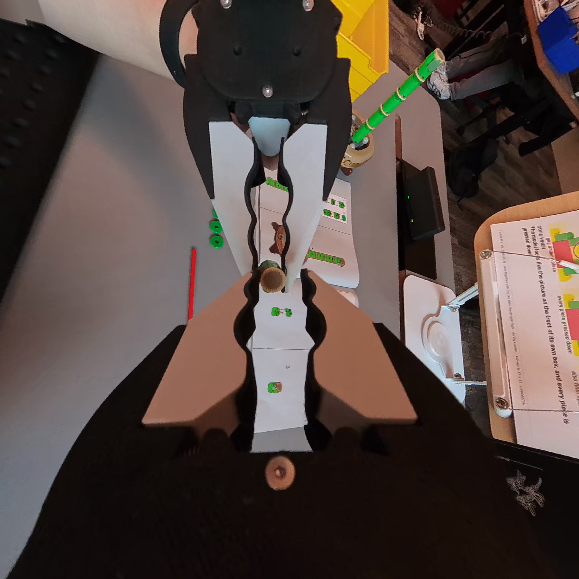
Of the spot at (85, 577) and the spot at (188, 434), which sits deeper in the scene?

spot at (188, 434)

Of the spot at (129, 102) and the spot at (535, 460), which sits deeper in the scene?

spot at (129, 102)

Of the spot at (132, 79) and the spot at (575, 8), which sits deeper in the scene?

spot at (575, 8)

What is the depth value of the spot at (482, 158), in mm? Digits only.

1980

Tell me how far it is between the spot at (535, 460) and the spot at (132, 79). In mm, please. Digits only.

567

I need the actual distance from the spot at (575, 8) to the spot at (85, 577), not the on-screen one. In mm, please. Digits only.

2799

